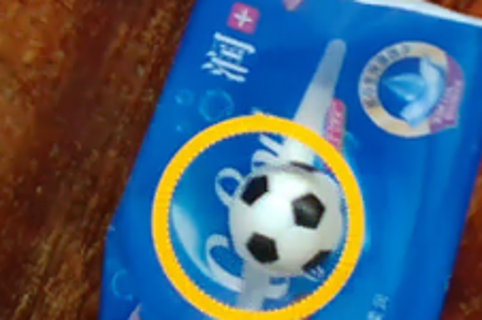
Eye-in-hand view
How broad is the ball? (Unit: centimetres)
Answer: I'd say 3.4 centimeters.
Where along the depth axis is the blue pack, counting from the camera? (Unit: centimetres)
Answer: The depth is 29.4 centimeters.
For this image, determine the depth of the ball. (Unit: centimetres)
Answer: About 27.8 centimeters.
